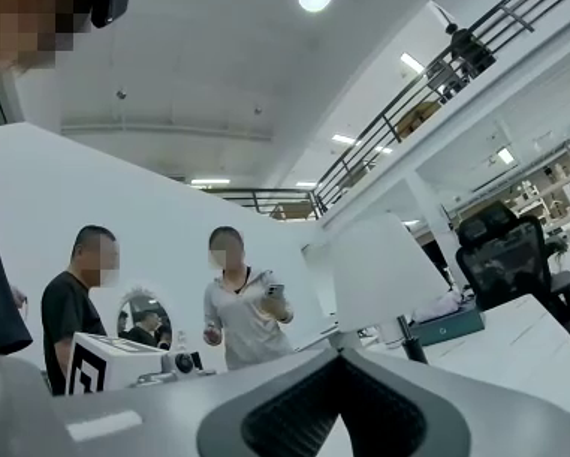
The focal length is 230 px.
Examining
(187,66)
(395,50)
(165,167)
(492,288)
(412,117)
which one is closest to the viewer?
(492,288)

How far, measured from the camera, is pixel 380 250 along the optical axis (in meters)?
0.325

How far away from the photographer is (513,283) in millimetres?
756

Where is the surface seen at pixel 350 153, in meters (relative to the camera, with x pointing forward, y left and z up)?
(4.434, -1.303, 1.568)

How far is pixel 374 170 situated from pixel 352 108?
2263 mm

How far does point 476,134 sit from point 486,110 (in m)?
0.529

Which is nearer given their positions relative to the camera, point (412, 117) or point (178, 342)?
point (178, 342)

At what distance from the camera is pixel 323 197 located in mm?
5137

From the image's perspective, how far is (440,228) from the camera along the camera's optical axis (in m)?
2.573

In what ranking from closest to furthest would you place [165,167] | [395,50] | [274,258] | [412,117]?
1. [274,258]
2. [412,117]
3. [395,50]
4. [165,167]

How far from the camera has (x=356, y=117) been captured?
507.1 cm

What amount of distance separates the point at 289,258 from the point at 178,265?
3.905ft

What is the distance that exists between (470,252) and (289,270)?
191.3 centimetres

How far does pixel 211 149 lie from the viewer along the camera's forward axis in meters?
5.853

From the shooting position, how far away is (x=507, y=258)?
2.619ft

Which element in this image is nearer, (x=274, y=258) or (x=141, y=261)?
(x=141, y=261)

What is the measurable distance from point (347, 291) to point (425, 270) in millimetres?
128

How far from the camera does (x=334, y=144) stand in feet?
19.034

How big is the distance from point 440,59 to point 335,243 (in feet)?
13.201

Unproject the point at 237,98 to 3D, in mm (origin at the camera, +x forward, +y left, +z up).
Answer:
(4769, 1149, 2829)

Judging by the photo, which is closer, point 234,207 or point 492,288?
point 492,288

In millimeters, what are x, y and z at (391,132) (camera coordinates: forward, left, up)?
(3400, -1723, 1668)

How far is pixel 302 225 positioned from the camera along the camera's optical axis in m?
4.906
